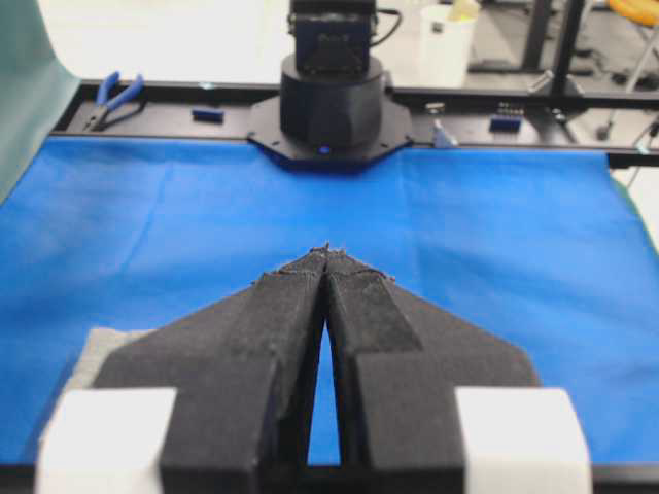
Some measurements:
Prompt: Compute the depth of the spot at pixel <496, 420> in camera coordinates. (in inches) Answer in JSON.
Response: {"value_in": 3.0}

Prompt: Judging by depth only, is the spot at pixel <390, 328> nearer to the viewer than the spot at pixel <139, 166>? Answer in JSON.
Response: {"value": true}

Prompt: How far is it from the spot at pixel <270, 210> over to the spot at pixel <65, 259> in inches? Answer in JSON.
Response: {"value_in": 8.1}

